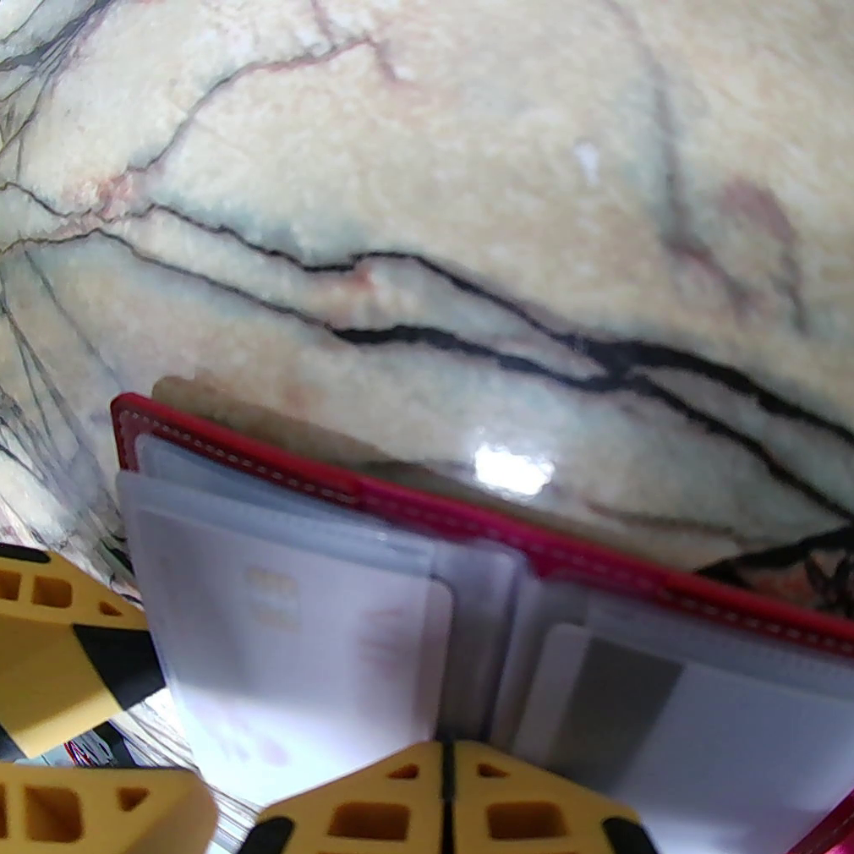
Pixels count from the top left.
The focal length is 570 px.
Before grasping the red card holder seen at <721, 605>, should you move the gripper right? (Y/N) Y
